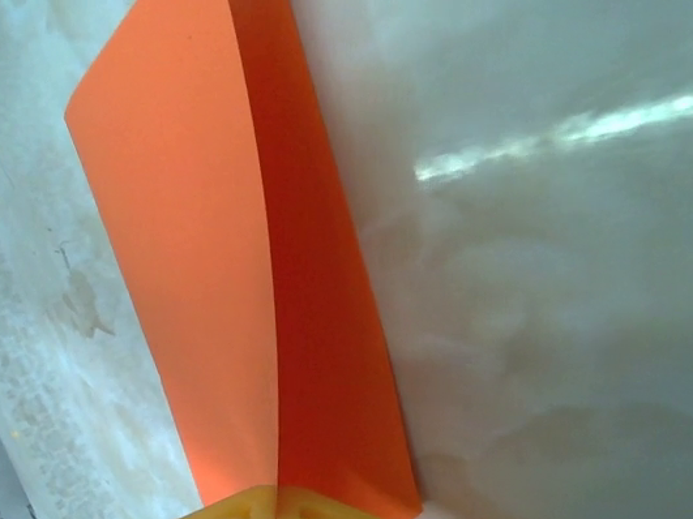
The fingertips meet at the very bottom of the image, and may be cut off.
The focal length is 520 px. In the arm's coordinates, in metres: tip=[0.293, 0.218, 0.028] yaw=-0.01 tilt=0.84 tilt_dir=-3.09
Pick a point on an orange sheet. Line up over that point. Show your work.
Orange sheet: pixel (195, 123)
Where the gripper would land: (351, 457)
Gap right in the image ~ -0.036 m
Gap up in the image ~ 0.063 m
Image right, in the arm's axes = (cos(yaw), sin(yaw)) = (cos(-0.01), sin(-0.01)) = (1.000, -0.010)
Image up, in the arm's axes = (-sin(yaw), cos(yaw)) = (0.010, 1.000)
Move = gap right * image right + gap up * image up = -0.036 * (1.000, -0.010) + 0.063 * (0.010, 1.000) = (-0.035, 0.063) m
New position = tip + move = (0.293, 0.218) + (-0.035, 0.063) = (0.258, 0.281) m
Length of the move = sqrt((-0.035)**2 + 0.063**2) = 0.072 m
Lined up already (within 0.02 m)? 0.072 >= 0.02, so no
